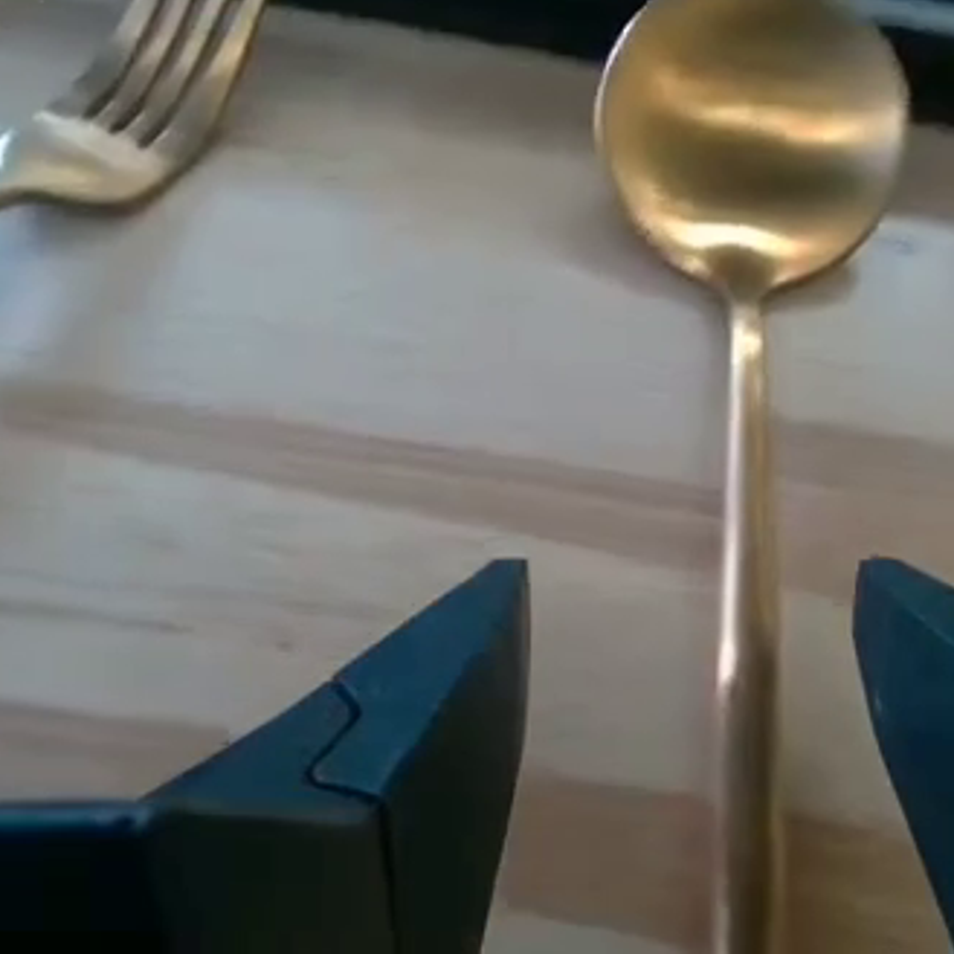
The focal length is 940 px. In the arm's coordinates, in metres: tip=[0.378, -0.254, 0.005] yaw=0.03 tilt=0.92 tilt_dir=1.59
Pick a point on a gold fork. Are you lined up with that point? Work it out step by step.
Gold fork: pixel (100, 152)
Going straight down, the gripper lands at: (703, 618)
Gap right in the image: about -0.091 m
Gap up in the image: about 0.071 m
Image right, in the arm's axes = (cos(yaw), sin(yaw)) = (cos(0.03), sin(0.03)) = (1.000, 0.030)
Image up, in the arm's axes = (-sin(yaw), cos(yaw)) = (-0.030, 1.000)
Move = gap right * image right + gap up * image up = -0.091 * (1.000, 0.030) + 0.071 * (-0.030, 1.000) = (-0.093, 0.068) m
Target = tip + move = (0.378, -0.254) + (-0.093, 0.068) = (0.285, -0.186) m
Distance to move = sqrt((-0.093)^2 + 0.068^2) = 0.115 m
Lined up (within 0.02 m)? 0.115 >= 0.02, so no
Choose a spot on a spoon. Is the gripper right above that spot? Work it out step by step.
Spoon: pixel (752, 108)
Going straight down, the gripper lands at: (703, 618)
Gap right in the image: about 0.010 m
Gap up in the image: about 0.079 m
Image right, in the arm's axes = (cos(yaw), sin(yaw)) = (cos(0.03), sin(0.03)) = (1.000, 0.030)
Image up, in the arm's axes = (-sin(yaw), cos(yaw)) = (-0.030, 1.000)
Move = gap right * image right + gap up * image up = 0.010 * (1.000, 0.030) + 0.079 * (-0.030, 1.000) = (0.008, 0.079) m
Target = tip + move = (0.378, -0.254) + (0.008, 0.079) = (0.386, -0.175) m
Distance to move = sqrt(0.008^2 + 0.079^2) = 0.079 m
Lined up (within 0.02 m)? 0.079 >= 0.02, so no
